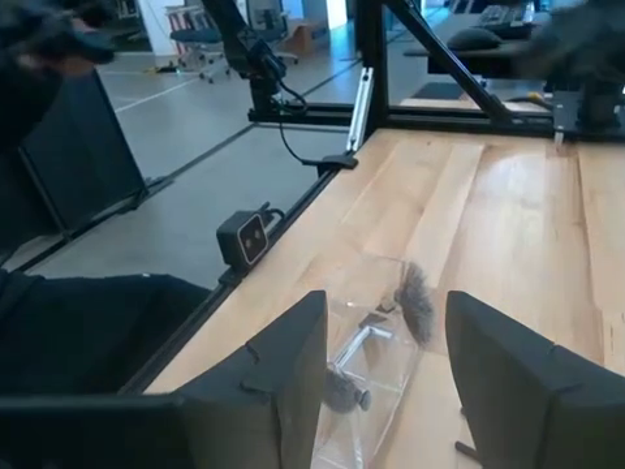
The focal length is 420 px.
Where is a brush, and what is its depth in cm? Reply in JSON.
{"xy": [344, 396], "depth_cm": 19.8}
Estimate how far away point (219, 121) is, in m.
3.480
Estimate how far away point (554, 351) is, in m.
0.074
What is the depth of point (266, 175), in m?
2.563
